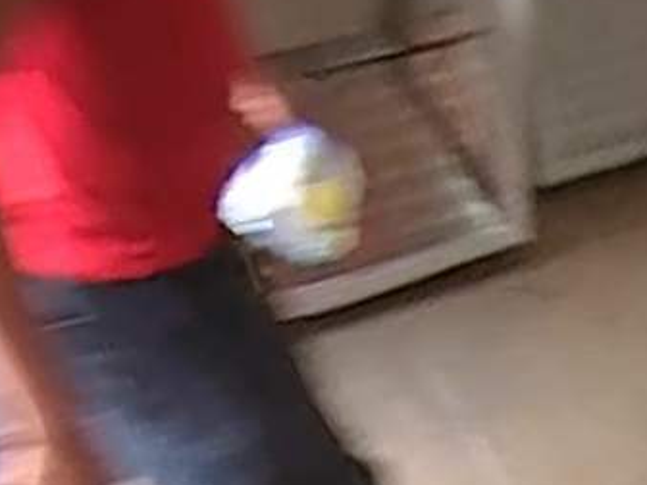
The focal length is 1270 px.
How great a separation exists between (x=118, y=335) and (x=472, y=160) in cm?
154.3

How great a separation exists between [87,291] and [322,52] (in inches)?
52.37

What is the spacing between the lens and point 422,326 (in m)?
2.47

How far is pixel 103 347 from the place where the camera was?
120.0cm

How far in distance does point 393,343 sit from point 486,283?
0.25 m

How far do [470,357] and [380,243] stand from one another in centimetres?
30.7

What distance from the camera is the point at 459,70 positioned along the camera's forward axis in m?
2.58

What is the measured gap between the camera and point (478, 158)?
2.61m

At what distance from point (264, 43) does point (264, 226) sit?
2.369 ft

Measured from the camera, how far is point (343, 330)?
246.5cm

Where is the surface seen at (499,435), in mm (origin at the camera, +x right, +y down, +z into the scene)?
(302, 332, 2198)

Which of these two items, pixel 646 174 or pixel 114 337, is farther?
pixel 646 174

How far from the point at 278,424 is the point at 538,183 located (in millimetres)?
1546

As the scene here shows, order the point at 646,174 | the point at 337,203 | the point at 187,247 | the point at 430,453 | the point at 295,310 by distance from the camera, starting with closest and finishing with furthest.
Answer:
the point at 187,247 → the point at 337,203 → the point at 430,453 → the point at 295,310 → the point at 646,174

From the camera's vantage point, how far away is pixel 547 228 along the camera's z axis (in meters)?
2.65

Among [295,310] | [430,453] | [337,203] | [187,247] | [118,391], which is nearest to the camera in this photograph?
[187,247]

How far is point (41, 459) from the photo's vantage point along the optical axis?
102.5 centimetres

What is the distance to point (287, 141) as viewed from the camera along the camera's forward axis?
5.276 ft

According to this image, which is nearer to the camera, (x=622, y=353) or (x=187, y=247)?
(x=187, y=247)

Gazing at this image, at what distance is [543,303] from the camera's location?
2.46 meters

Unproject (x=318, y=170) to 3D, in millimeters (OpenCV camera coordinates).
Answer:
(-6, -95, 1667)

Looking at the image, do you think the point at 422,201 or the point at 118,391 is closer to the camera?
the point at 118,391

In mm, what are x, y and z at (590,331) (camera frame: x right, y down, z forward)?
(498, 167, 2387)
